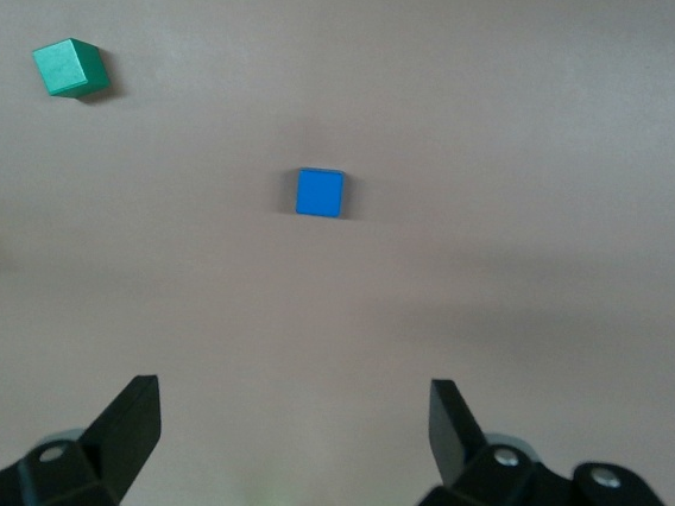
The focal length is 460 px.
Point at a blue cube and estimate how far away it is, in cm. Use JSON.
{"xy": [320, 193], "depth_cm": 51.2}
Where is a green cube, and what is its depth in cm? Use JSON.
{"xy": [70, 68], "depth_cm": 49.3}
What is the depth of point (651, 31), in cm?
51.5
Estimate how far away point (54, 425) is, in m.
0.644
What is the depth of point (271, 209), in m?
0.571
